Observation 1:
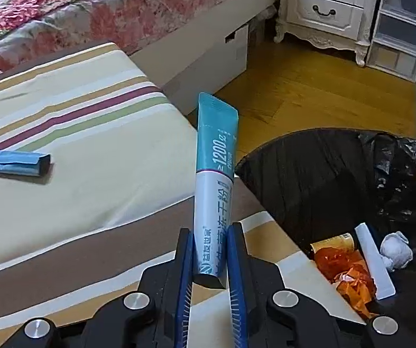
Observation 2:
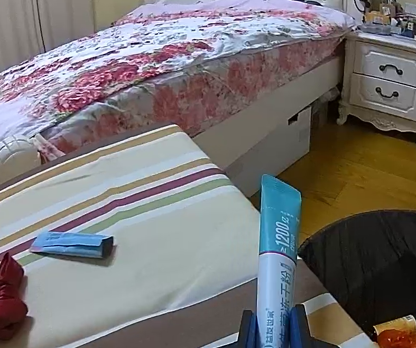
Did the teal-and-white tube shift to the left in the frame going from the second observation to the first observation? yes
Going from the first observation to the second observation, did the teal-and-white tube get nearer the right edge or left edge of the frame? right edge
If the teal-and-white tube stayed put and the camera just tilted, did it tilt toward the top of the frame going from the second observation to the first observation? no
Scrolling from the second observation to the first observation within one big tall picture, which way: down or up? down
